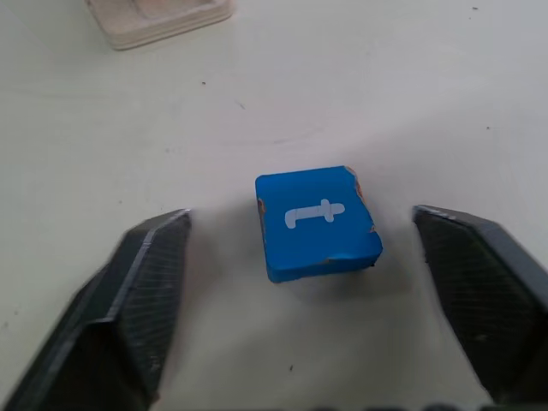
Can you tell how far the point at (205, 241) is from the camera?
10.5 cm
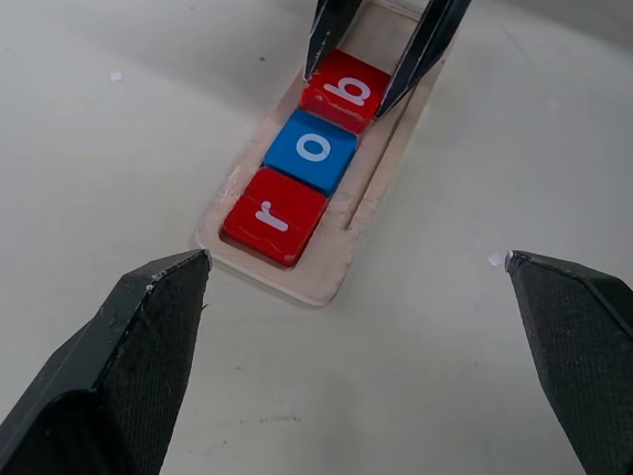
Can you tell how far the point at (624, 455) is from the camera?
6.4 cm
